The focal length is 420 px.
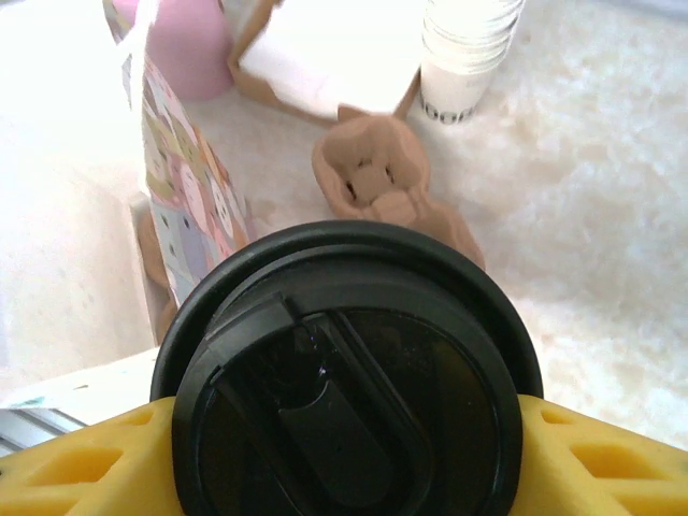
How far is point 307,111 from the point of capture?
1.605ft

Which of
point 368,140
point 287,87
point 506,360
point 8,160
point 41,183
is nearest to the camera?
point 506,360

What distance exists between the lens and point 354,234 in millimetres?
88

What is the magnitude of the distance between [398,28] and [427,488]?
0.522 meters

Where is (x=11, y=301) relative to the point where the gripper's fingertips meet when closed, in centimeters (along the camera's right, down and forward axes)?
(-19.6, -1.2, 15.2)

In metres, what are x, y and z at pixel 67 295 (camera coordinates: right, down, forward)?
(-0.196, 0.023, 0.296)

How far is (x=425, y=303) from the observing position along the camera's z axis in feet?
0.244

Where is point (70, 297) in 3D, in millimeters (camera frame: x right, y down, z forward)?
(-196, 25, 299)

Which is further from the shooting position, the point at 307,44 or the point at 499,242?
the point at 307,44

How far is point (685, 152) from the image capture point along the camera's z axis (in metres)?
0.477

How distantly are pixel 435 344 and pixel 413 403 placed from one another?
0.48 inches

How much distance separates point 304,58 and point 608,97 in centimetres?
36.7

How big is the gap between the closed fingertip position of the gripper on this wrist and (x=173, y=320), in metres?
0.045

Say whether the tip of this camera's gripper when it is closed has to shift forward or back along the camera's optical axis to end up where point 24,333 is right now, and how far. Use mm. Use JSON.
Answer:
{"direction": "forward", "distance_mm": 153}

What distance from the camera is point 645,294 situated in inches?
17.02

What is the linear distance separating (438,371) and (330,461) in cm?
2.6

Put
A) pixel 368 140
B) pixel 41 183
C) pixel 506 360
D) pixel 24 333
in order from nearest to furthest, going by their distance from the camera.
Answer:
pixel 506 360
pixel 24 333
pixel 41 183
pixel 368 140

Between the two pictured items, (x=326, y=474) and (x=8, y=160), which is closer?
(x=326, y=474)

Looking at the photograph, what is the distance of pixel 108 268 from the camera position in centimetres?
36.1

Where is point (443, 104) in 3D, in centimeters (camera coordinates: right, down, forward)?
(10.8, -17.2, 46.0)

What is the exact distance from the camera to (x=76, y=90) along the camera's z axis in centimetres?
27.7

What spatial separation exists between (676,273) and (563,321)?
0.133 metres

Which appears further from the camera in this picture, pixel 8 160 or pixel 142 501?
pixel 8 160

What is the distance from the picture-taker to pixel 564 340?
42.3cm

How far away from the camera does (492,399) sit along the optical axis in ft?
0.250

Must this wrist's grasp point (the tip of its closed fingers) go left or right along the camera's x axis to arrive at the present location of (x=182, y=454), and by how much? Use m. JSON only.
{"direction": "left", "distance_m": 0.031}

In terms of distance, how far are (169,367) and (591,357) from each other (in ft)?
1.432
